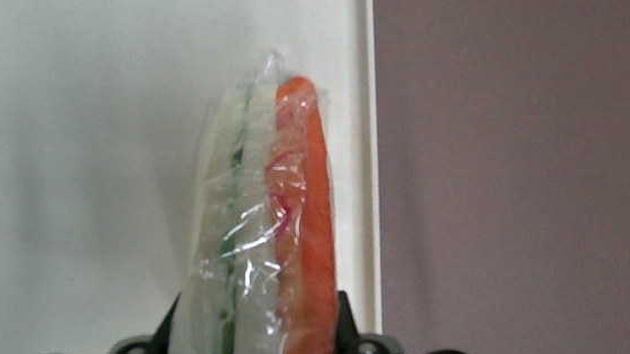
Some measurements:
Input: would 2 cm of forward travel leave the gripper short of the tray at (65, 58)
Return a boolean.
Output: True
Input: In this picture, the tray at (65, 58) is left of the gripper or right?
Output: Left.
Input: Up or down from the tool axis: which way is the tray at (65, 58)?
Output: Up.
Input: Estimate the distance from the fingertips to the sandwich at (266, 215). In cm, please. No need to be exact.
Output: 4 cm.
